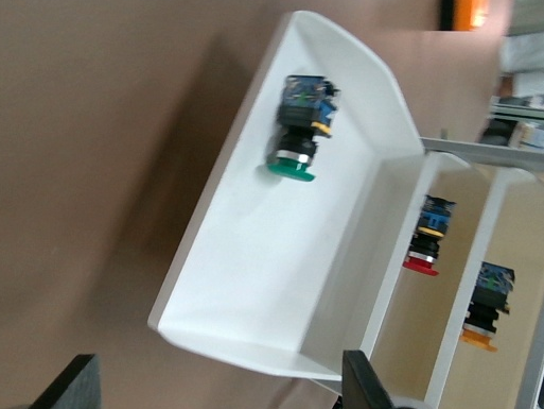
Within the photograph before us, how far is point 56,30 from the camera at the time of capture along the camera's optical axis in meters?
0.249

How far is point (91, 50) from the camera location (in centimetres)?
27.1

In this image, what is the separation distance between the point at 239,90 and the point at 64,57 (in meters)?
0.177

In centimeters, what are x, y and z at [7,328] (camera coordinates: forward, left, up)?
(27.0, 18.1, -8.5)

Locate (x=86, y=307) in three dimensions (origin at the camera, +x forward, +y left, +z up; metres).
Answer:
(0.318, 0.148, -0.082)

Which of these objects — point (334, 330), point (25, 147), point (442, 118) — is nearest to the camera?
point (25, 147)

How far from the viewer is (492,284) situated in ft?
1.311

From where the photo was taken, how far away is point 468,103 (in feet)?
3.844

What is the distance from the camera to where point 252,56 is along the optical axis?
0.404m

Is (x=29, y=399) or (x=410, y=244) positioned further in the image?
(x=410, y=244)

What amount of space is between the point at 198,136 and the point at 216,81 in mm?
53

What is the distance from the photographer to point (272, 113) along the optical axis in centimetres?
33.6

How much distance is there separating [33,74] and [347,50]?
0.238 meters

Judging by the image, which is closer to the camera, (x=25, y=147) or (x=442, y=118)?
(x=25, y=147)

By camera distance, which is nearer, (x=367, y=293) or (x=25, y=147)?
(x=25, y=147)

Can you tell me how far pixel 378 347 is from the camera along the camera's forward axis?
43.0 cm

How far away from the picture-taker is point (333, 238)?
18.31 inches

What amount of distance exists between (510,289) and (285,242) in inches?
8.38

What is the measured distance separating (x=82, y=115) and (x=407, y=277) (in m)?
0.346

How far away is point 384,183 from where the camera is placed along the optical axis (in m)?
0.488

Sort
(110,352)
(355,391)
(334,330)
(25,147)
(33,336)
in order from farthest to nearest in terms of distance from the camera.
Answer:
(334,330)
(110,352)
(33,336)
(25,147)
(355,391)

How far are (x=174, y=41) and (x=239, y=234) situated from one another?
166 millimetres

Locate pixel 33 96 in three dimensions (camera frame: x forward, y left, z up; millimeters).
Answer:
(247, 149, 68)
